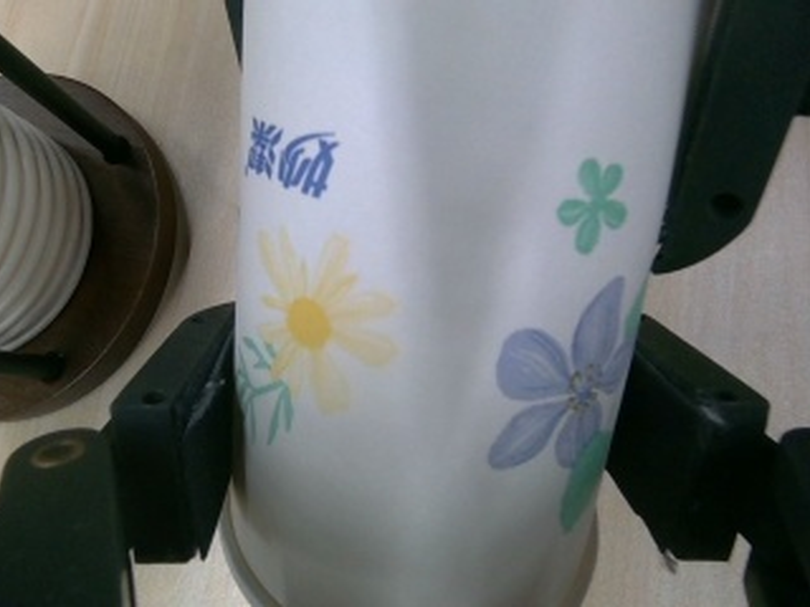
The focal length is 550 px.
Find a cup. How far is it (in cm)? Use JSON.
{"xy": [461, 122], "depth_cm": 4.4}
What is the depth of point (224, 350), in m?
0.076
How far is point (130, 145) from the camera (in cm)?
15.8
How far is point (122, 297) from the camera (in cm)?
15.0
